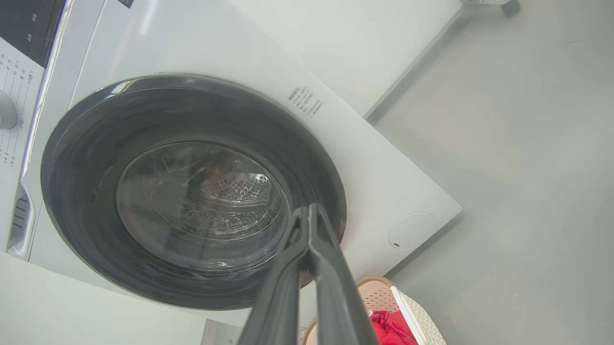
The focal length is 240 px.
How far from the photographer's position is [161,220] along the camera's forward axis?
0.44 metres

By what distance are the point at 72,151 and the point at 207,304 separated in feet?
1.13

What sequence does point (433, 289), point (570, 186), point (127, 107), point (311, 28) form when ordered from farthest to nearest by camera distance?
point (311, 28) → point (433, 289) → point (570, 186) → point (127, 107)

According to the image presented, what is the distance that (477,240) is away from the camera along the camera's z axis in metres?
0.47

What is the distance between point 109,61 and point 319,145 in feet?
0.84

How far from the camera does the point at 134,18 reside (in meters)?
0.23

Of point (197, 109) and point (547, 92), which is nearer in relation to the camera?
point (197, 109)

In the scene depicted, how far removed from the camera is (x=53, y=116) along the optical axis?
0.867 feet

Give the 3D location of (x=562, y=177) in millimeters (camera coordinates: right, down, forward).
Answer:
(435, -26, 379)

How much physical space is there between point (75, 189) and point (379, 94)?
0.85 metres

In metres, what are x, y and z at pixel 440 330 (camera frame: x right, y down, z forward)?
(0.276, 0.285, 0.474)

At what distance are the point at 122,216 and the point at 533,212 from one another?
2.301ft

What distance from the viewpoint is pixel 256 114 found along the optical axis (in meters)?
0.28

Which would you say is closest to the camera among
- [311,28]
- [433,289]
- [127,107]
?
[127,107]

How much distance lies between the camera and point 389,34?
0.73 metres

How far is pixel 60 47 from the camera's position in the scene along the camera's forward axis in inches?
9.07

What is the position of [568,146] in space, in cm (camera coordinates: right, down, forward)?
(45.1, -7.8, 38.3)

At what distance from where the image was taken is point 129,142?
0.996 ft

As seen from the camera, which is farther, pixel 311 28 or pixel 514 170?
pixel 311 28

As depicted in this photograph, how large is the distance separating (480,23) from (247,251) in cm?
89.4

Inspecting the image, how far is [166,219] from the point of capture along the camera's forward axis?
44.8cm

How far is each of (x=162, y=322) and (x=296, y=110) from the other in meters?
1.19

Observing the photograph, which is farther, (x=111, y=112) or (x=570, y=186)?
(x=570, y=186)
